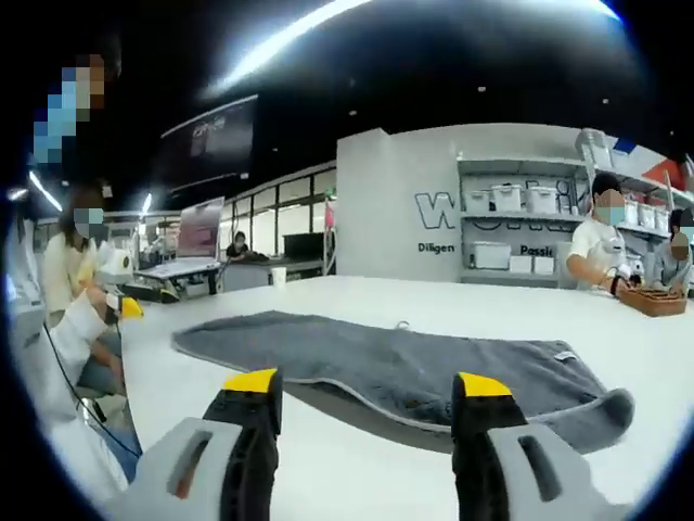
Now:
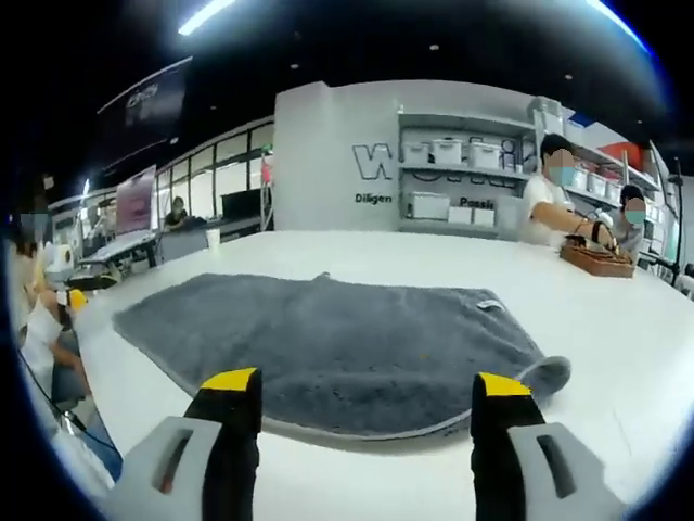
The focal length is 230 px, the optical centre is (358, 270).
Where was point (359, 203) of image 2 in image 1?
[422, 252]
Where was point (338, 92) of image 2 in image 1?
[398, 139]
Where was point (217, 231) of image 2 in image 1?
[283, 271]
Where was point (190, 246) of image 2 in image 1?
[252, 280]
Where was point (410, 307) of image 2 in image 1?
[497, 358]
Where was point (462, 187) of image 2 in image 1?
[522, 234]
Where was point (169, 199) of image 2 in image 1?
[231, 232]
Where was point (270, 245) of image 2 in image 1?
[336, 289]
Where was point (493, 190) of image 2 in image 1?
[552, 235]
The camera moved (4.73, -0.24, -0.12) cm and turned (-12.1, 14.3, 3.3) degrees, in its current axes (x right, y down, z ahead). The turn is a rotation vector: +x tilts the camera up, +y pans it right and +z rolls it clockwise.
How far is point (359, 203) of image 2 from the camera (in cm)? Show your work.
Same point in image 1: (422, 252)
Lens distortion: small
Without the rotation = (422, 252) rotated by (12.1, -14.3, -3.3) degrees = (362, 201)
Disparity in x = 362 - 359 = 3 px, too small to triangulate
Depth ≈ 280.2 cm
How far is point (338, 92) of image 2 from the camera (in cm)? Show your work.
Same point in image 1: (398, 139)
Lens distortion: too large to triangulate
Depth ≈ 240.5 cm
